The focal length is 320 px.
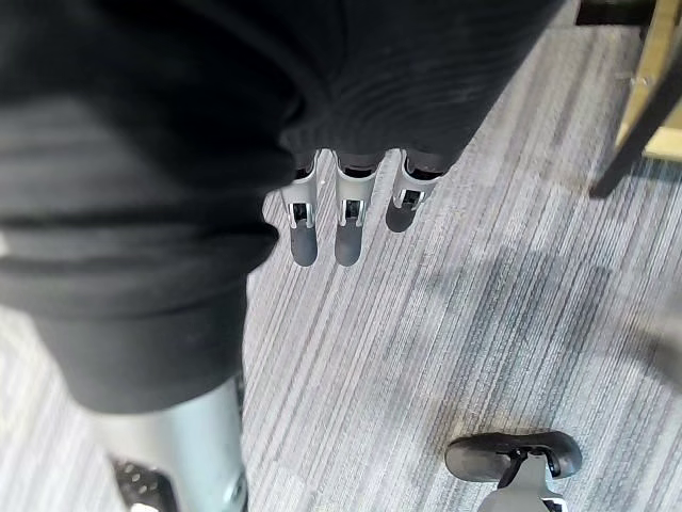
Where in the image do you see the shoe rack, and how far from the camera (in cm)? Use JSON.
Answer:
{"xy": [650, 48], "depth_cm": 42.6}

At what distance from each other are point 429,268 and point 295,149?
20.27 inches

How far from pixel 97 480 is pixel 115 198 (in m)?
1.104

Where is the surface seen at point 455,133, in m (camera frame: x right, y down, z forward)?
(0.031, -0.033, 0.080)

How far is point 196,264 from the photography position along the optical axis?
1.91 inches

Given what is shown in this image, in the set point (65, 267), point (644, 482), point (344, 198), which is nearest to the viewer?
point (65, 267)

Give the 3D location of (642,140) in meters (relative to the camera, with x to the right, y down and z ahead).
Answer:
(0.359, -0.146, 0.364)

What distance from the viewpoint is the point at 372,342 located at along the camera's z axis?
572 millimetres

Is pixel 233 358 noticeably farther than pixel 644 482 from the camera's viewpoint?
No

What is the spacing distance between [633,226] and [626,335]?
15.5 cm

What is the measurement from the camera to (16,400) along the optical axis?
1.093 meters

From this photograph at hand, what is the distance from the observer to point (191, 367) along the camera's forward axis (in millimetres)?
53

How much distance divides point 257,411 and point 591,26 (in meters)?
0.897

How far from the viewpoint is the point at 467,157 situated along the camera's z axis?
558mm

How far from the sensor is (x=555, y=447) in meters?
0.444

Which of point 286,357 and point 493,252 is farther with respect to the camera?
point 286,357

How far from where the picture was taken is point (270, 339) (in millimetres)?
657

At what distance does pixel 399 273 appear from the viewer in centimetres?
57.3
